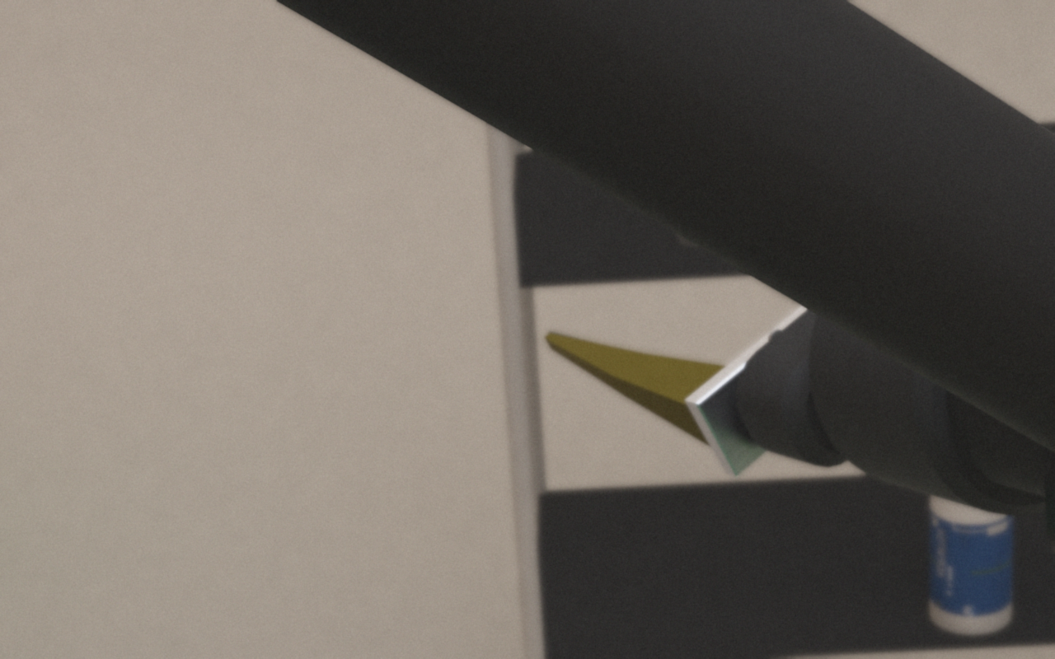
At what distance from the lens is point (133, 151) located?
13.208 ft

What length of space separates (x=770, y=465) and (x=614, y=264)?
1.129 m

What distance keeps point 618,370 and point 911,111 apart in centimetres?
23.8

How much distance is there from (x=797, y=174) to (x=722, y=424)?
18.7 cm

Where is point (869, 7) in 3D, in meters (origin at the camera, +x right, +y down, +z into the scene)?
(0.656, -0.618, 4.571)

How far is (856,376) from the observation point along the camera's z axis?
547 mm

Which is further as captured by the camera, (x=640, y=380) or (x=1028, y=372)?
(x=640, y=380)

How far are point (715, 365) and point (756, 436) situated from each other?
3.1cm

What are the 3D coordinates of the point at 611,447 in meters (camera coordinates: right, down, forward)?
(0.101, 0.141, 2.846)

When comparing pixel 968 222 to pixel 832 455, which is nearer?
pixel 968 222

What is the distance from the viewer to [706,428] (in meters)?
0.592

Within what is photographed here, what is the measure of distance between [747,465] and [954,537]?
1.198 m

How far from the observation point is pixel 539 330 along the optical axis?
10.474ft

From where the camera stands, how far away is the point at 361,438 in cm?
291.3

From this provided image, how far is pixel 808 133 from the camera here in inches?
16.12

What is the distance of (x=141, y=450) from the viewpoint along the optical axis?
292.2 centimetres

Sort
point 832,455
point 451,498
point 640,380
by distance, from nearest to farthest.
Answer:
point 832,455 < point 640,380 < point 451,498

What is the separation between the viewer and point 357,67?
14.450 ft

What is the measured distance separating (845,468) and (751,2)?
238.4cm

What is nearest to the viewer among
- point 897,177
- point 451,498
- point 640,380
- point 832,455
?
point 897,177

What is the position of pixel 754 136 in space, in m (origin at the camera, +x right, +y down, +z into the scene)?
(0.039, -0.033, 0.407)

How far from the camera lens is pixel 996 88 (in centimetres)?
404.9
